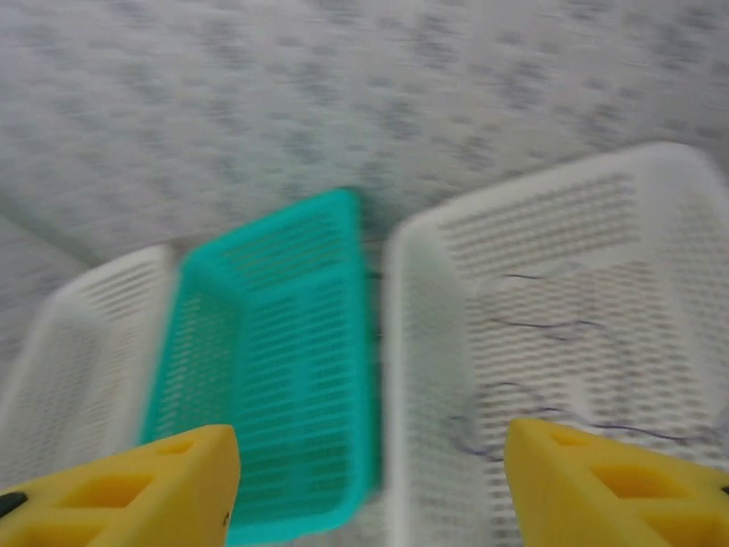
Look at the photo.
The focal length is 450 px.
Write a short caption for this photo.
Yellow gripper fingers hover over a row of plastic baskets on a patterned surface.
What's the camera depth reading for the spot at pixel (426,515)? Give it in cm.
roughly 31.5 cm
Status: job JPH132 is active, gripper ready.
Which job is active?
The active job is JPH132.
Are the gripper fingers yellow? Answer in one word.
Yes
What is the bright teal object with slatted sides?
A plastic basket.
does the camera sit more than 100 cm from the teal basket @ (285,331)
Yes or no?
no
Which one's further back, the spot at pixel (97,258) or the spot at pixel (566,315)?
the spot at pixel (97,258)
